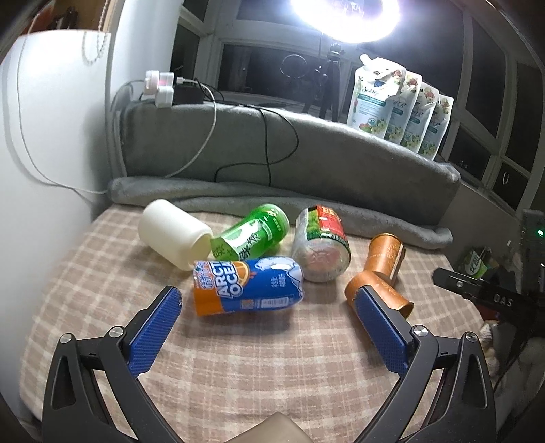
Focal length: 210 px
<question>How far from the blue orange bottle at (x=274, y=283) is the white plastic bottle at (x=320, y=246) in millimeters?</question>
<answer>approx. 82 millimeters</answer>
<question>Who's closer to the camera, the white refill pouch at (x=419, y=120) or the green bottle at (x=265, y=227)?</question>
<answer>the green bottle</answer>
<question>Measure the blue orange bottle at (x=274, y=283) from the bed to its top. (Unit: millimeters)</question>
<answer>approx. 62 millimeters</answer>
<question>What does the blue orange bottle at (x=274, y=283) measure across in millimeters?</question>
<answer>approx. 54 millimeters</answer>
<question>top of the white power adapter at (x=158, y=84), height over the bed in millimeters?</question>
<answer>approx. 262 millimeters</answer>
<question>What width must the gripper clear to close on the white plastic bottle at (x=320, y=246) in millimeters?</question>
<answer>approx. 75 millimeters</answer>
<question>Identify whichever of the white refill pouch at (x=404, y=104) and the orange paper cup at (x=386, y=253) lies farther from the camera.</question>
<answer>the white refill pouch</answer>
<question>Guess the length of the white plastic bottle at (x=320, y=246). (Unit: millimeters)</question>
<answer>approx. 116 millimeters</answer>
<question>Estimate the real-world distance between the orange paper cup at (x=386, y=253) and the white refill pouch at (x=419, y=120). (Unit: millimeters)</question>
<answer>approx. 411 millimeters</answer>
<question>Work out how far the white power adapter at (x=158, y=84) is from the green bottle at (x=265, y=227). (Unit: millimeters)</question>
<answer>approx. 335 millimeters</answer>
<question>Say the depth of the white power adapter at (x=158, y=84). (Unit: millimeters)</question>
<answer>approx. 285 millimeters</answer>
